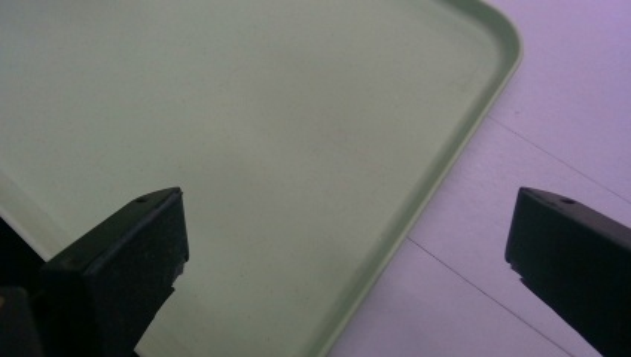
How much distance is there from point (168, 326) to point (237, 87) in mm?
134

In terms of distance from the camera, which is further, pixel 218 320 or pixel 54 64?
pixel 54 64

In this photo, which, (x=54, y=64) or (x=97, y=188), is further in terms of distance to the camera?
(x=54, y=64)

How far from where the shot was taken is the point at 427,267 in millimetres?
159

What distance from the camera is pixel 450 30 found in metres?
0.210

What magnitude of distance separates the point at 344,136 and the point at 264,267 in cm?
8.4

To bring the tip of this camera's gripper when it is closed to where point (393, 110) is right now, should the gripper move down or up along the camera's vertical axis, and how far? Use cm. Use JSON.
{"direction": "up", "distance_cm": 4.9}

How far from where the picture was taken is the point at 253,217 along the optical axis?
0.168 metres

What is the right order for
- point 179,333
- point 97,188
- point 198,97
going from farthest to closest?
1. point 198,97
2. point 97,188
3. point 179,333

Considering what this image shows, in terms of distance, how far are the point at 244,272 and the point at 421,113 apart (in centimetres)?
13.2

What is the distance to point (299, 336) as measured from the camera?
0.488 ft

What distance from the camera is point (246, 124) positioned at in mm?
187

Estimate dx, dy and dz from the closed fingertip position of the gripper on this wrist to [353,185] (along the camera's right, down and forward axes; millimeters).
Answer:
(12, -5, 62)

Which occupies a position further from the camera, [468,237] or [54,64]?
[54,64]

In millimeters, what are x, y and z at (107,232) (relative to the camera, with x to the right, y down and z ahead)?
(-41, 11, 64)

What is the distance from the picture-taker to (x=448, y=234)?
0.166 meters

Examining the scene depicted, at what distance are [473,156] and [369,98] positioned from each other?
0.068 meters

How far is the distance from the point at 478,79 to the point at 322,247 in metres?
0.140

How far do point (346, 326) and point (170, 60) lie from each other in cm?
18.5

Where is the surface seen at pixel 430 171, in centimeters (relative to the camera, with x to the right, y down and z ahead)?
(6.3, -0.4, 17.5)

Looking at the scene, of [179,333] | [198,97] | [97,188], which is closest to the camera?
[179,333]

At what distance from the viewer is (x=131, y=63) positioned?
19.9 cm

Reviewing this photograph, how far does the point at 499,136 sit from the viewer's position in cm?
18.6

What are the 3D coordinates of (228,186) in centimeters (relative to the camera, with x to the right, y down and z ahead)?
(-4.6, 0.4, 17.3)

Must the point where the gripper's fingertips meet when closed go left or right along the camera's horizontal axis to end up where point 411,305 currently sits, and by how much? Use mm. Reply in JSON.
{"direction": "right", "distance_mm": 37}

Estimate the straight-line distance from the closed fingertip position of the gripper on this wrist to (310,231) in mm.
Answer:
58

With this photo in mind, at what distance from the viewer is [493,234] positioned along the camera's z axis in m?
0.167
